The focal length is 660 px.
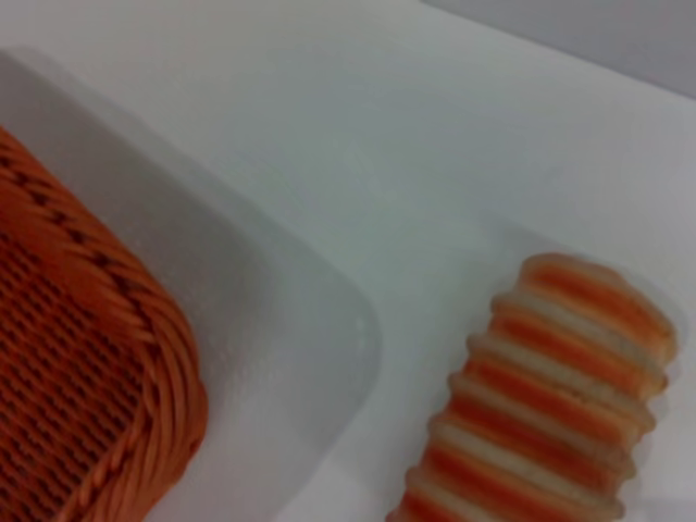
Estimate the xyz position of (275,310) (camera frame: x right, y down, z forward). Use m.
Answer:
(-0.033, 0.020, 0.276)

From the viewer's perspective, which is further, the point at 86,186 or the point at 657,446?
the point at 86,186

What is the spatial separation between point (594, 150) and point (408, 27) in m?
0.104

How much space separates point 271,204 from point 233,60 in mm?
84

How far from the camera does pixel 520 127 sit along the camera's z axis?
273 millimetres

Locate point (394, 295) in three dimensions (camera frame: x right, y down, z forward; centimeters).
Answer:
(1.6, 1.3, 26.4)

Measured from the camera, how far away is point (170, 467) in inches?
7.04

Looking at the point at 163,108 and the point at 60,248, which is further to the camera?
the point at 163,108

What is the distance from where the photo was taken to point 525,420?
211 millimetres

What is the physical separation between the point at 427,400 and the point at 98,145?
0.682 ft

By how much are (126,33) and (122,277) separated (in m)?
0.207

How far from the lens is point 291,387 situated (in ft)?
0.862

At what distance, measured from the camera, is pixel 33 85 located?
0.357 m

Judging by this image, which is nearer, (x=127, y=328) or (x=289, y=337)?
(x=127, y=328)

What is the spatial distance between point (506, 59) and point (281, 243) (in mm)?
125

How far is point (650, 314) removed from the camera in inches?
8.40

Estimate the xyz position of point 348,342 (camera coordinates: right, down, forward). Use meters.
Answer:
(-0.003, 0.032, 0.263)

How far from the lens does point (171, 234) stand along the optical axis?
0.302m

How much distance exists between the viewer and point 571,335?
0.213 m

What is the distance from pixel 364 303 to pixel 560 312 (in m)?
0.080

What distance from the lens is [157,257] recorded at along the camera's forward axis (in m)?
0.300
